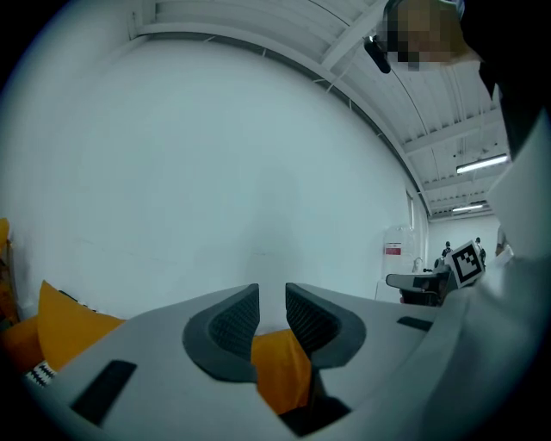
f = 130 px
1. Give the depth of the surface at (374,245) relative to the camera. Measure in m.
0.866 meters.
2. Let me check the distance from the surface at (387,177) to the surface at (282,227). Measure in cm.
160.6 centimeters.
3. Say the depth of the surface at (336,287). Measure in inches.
25.5 inches.
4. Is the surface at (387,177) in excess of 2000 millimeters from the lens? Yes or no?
No.
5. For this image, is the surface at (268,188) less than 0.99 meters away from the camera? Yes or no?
Yes.
